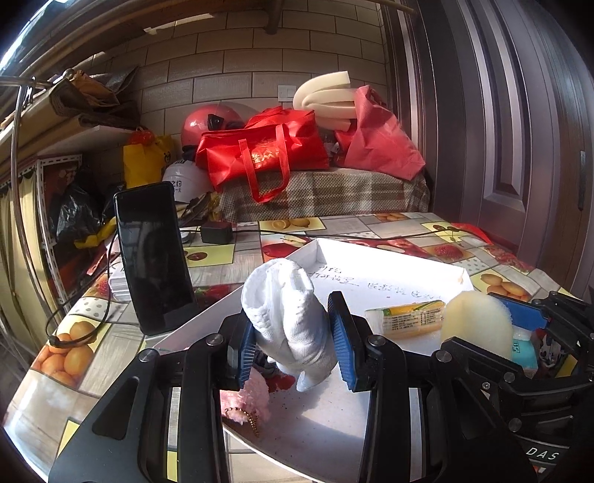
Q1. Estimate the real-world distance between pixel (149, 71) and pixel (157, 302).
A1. Roughly 1155 millimeters.

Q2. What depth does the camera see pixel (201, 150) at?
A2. Roughly 628 millimeters.

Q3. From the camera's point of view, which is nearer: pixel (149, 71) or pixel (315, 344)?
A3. Pixel (315, 344).

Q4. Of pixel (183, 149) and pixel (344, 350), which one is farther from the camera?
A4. Pixel (183, 149).

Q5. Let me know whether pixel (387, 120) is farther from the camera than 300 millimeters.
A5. Yes.

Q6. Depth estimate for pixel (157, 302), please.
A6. Roughly 207 millimeters.

